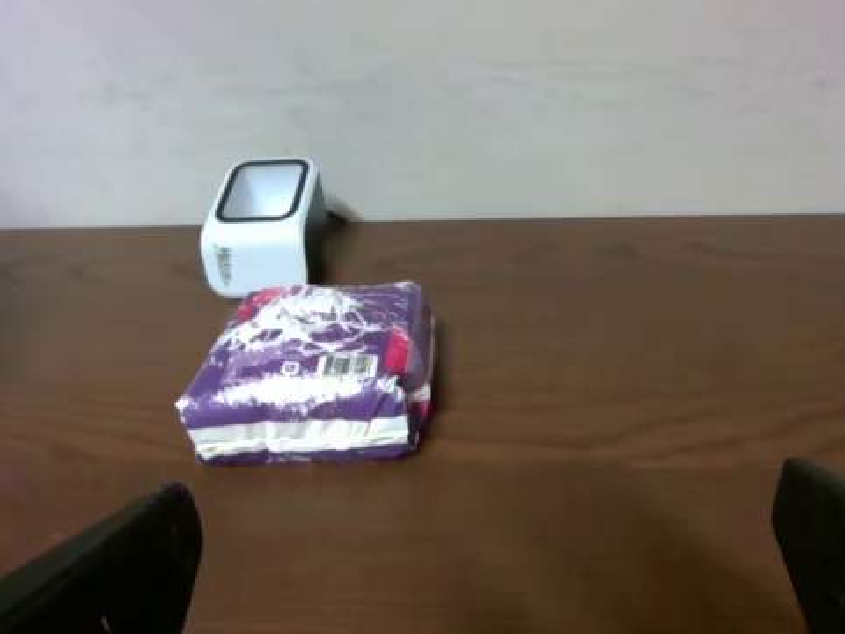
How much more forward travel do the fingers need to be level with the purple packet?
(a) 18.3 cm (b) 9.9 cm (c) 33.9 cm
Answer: (a)
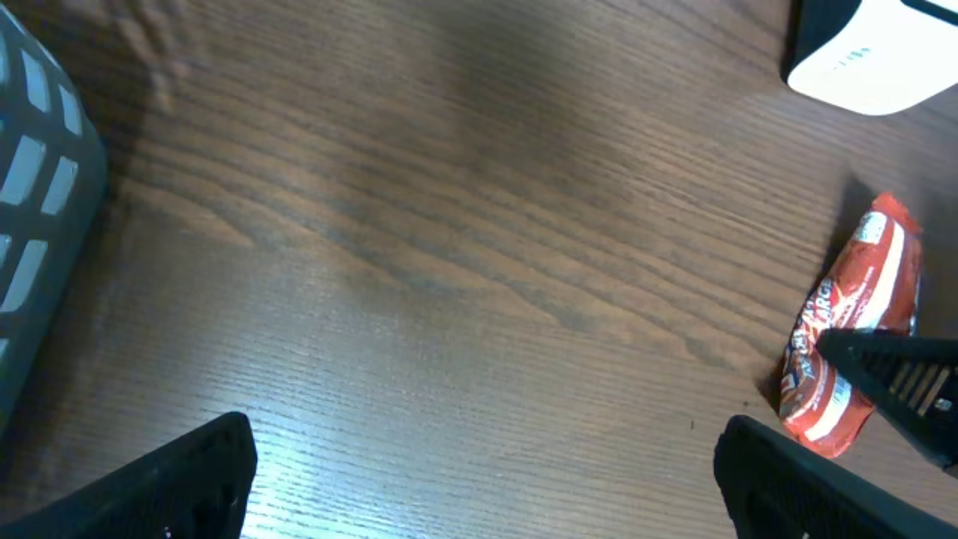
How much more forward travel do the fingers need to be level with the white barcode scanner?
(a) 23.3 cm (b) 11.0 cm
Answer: (a)
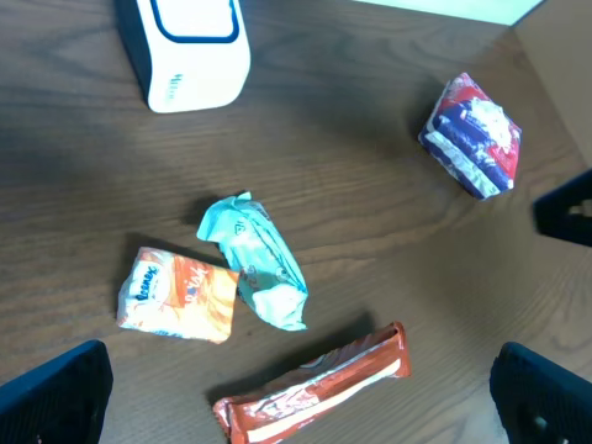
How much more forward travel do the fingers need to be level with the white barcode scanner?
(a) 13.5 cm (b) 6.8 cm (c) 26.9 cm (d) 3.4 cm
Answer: (c)
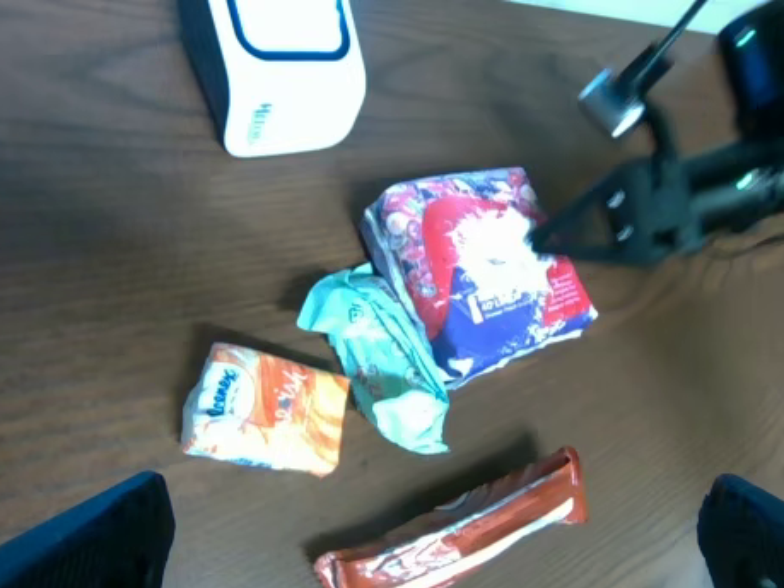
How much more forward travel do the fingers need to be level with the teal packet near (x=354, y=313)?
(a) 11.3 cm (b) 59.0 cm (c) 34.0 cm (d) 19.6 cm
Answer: (d)
